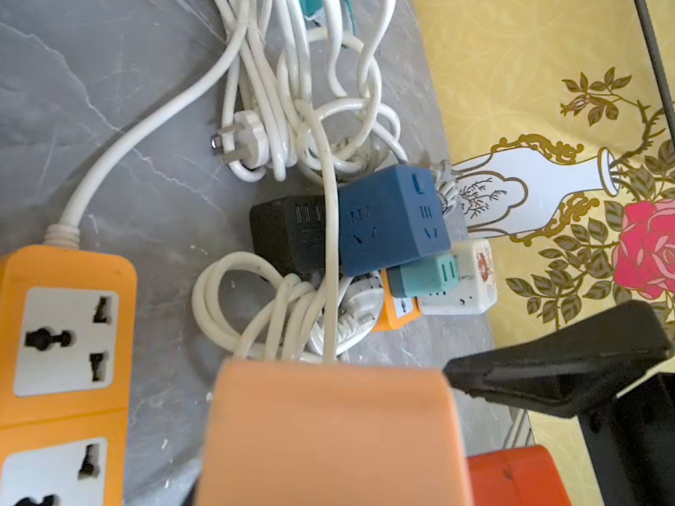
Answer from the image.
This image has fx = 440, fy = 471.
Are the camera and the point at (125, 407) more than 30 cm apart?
no

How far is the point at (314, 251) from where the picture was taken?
around 28.8 cm

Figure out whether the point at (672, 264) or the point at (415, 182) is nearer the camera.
the point at (415, 182)

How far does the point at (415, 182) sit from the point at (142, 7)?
around 19.8 cm

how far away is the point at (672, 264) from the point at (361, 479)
around 71.4 cm

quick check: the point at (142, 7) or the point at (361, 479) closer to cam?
the point at (361, 479)

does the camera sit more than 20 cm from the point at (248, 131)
yes

